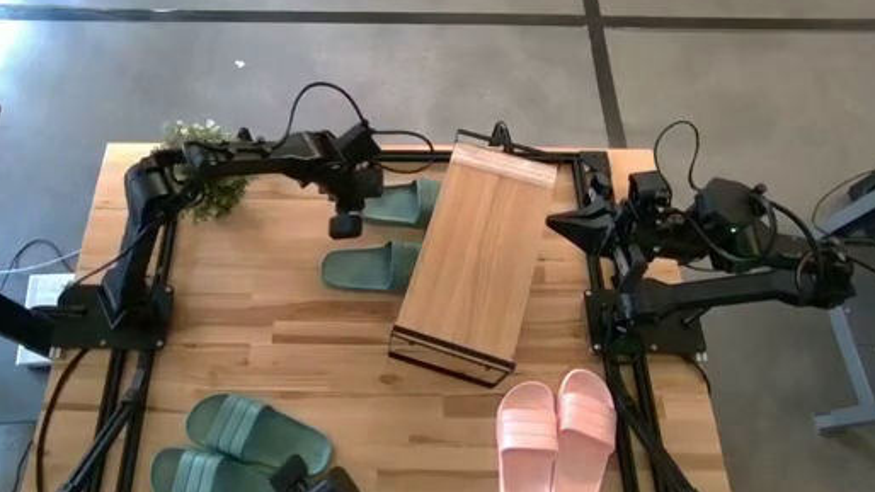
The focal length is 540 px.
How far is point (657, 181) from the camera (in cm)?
63.7
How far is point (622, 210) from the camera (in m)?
0.687
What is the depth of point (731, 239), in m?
0.651
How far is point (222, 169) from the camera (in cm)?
77.8
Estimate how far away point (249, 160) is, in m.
0.807
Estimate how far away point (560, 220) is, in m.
0.684
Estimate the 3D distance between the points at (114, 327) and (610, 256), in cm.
80.2
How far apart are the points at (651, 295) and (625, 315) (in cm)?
5.3
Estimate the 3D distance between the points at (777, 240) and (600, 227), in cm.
25.5
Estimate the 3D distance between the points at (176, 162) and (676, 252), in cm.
69.0
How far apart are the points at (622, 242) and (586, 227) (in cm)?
4.5
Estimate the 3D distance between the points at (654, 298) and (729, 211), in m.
0.327
